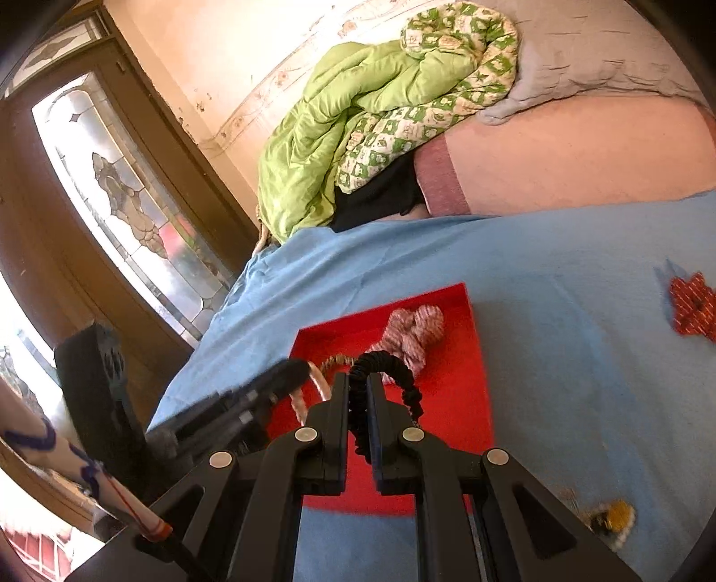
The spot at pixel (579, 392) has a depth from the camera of 17 centimeters.
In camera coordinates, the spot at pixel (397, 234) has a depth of 52 centimeters.
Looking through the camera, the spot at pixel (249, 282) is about 73 centimeters away.
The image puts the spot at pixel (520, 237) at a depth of 35 centimeters.
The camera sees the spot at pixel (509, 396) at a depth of 21 centimeters.
